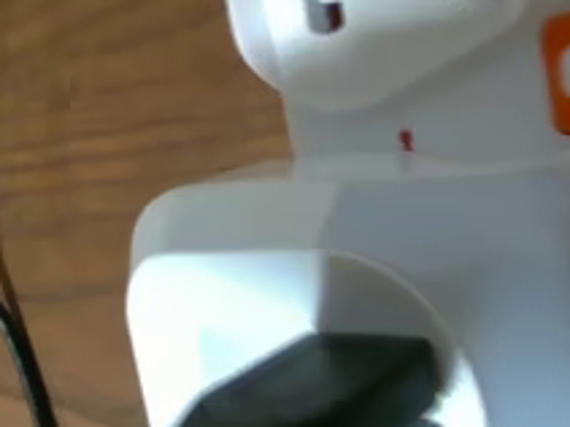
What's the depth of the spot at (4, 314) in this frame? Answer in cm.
23.9

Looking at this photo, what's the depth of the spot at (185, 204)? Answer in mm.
116

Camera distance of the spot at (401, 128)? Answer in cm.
12.7

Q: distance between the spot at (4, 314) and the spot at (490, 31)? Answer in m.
0.171

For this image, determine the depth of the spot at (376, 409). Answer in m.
0.084

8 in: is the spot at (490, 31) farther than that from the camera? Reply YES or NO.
NO

